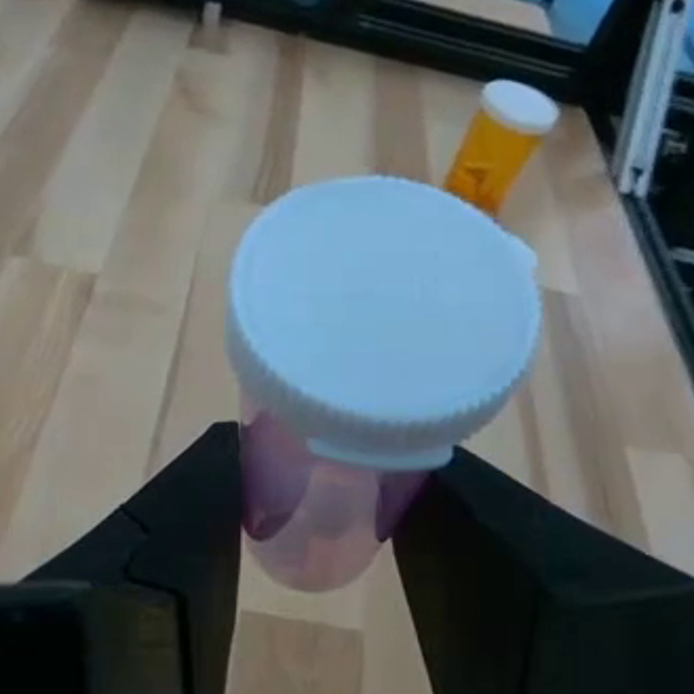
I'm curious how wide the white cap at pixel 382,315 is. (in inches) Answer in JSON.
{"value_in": 1.0}
